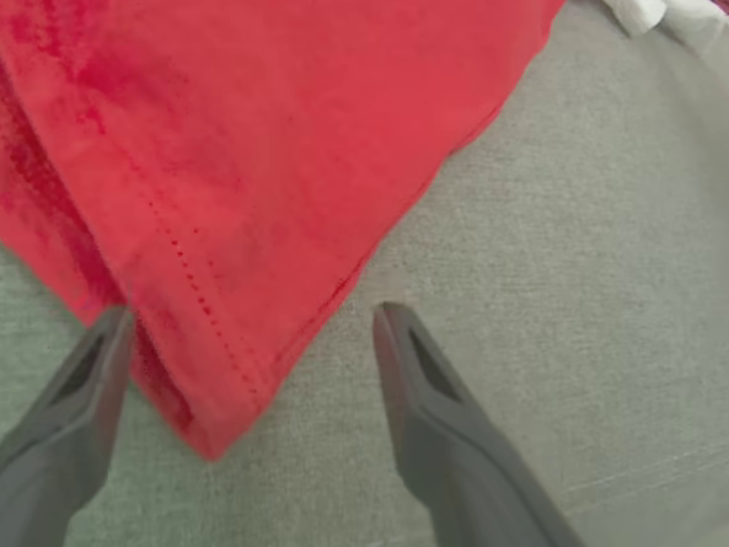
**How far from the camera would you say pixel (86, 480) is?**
roughly 7.7 cm

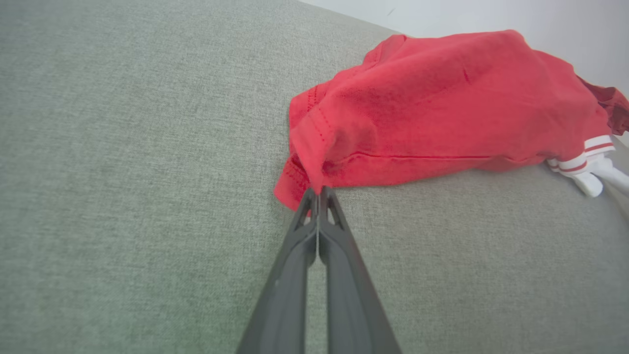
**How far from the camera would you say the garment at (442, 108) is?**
roughly 15.8 cm

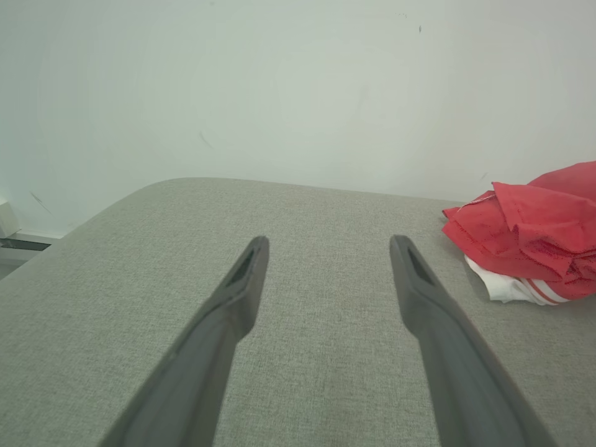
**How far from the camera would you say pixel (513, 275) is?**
roughly 23.7 cm

